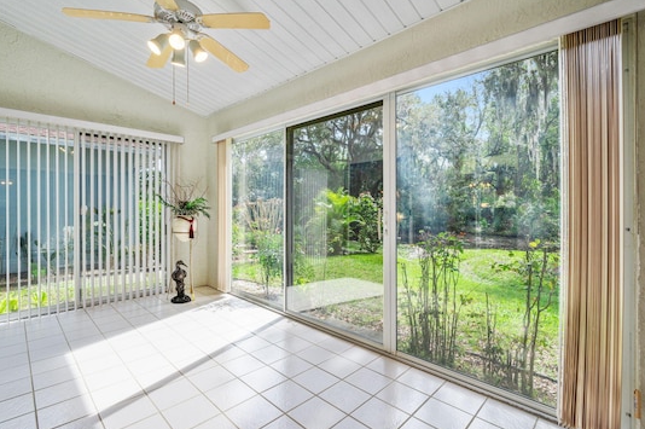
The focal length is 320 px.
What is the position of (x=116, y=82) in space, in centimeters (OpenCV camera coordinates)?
(-268, -171, 390)

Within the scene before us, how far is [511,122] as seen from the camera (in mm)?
2141

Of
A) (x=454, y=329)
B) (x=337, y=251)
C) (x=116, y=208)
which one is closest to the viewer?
(x=454, y=329)

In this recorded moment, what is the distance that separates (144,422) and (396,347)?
1.93 metres

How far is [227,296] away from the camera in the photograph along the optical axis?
14.7 feet

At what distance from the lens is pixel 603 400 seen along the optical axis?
1.79m

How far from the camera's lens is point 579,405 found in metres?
1.86

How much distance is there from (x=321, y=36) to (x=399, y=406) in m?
2.85

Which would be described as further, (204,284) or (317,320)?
(204,284)

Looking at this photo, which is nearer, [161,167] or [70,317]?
[70,317]

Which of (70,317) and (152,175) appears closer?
(70,317)

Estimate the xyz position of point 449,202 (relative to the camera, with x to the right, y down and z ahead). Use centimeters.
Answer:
(94, -10, 242)

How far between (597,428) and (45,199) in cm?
512

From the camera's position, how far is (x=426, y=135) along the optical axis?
2.56m

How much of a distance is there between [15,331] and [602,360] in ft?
15.7

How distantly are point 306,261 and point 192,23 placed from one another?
8.15 ft

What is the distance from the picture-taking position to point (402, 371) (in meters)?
2.56

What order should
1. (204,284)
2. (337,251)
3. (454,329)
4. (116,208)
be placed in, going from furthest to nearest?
1. (204,284)
2. (116,208)
3. (337,251)
4. (454,329)

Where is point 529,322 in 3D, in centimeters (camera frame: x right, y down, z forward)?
(133, 69, 215)

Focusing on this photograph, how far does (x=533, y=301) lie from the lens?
213 centimetres

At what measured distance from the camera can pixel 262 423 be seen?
190cm

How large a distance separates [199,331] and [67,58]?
3.52 meters

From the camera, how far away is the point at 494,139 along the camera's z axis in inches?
86.9
